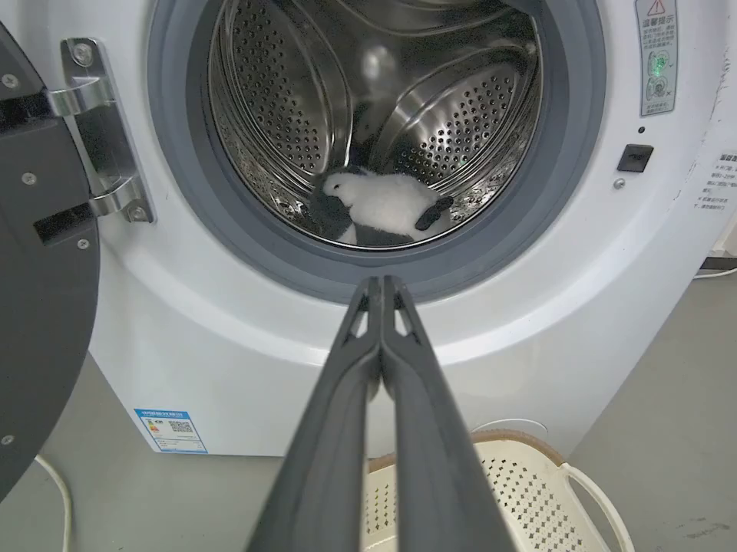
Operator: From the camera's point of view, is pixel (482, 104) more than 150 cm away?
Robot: No
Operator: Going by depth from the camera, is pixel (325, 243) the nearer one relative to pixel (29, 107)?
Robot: No
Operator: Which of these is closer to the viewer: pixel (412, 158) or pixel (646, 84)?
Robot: Pixel (646, 84)
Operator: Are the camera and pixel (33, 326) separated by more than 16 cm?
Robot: Yes
